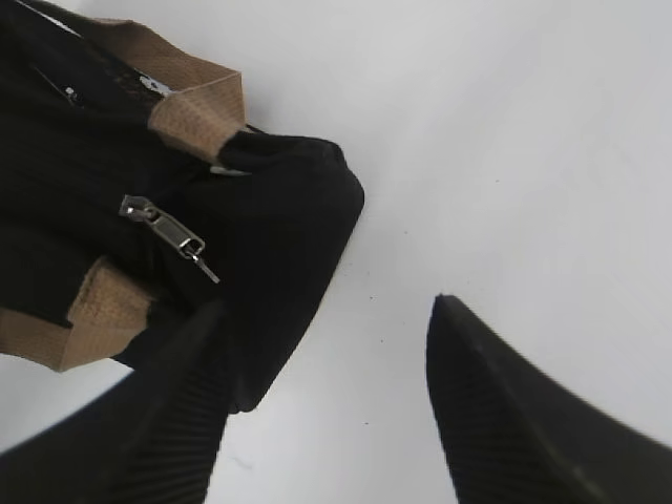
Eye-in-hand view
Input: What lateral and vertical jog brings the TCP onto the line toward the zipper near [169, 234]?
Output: 0.053 m left / 0.002 m up
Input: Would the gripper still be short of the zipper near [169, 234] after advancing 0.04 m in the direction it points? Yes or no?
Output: Yes
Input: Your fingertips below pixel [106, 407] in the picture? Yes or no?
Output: No
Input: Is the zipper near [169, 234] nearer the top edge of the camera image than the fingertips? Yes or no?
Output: Yes
